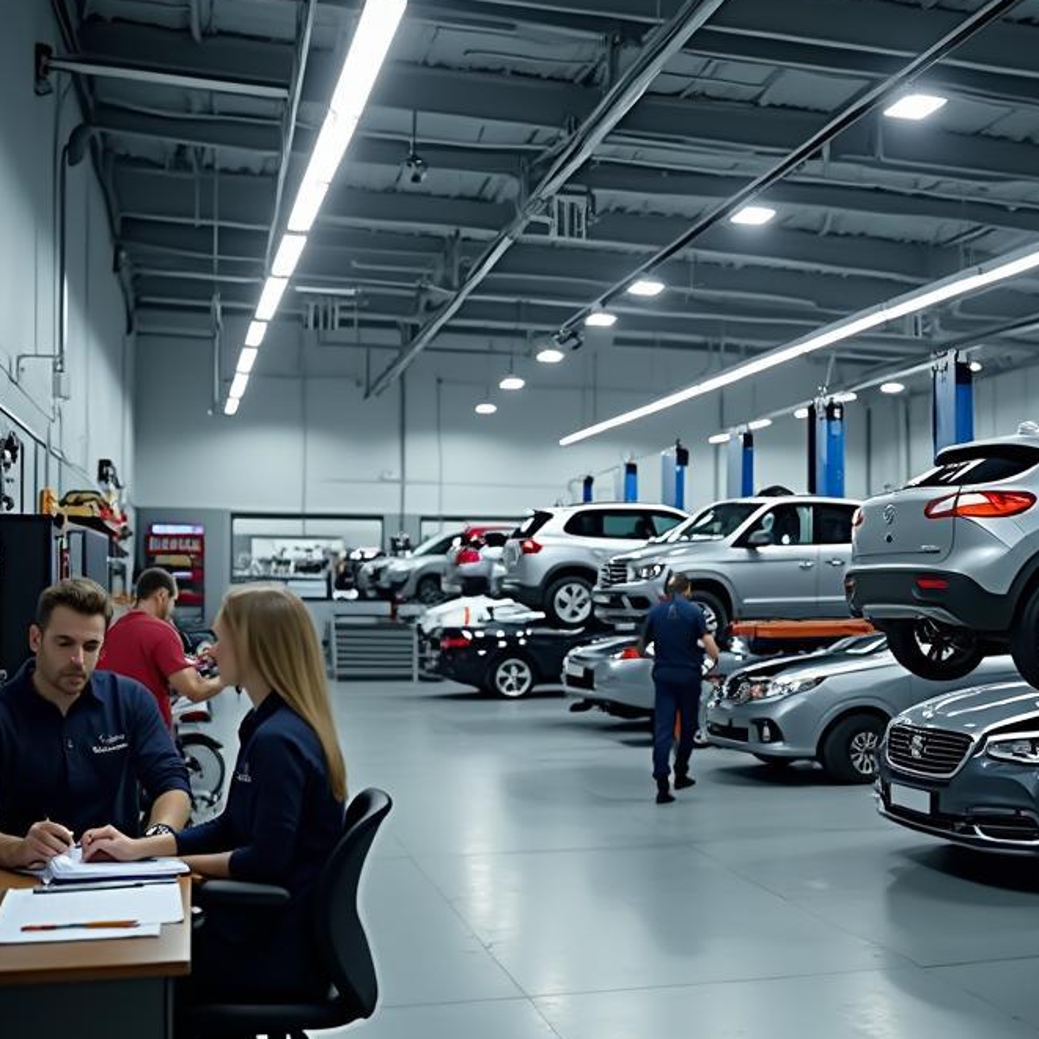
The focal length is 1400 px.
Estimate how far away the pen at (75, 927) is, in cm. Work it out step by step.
Opposite edges: (20, 930), (144, 925)
Physical size across the line of sight ≈ 24.4 cm
Size in the image = √((144 - 20)² + (930 - 925)²) = 124 px
Distance = focal length × physical size / size in the image = 1400 × 24.4 / 124 = 275.5 cm
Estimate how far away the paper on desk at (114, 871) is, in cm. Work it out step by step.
Opposite edges: (44, 867), (188, 867)
Physical size across the line of sight ≈ 33.2 cm
Size in the image = 188 - 44 = 144 px
Distance = focal length × physical size / size in the image = 1400 × 33.2 / 144 = 322.8 cm
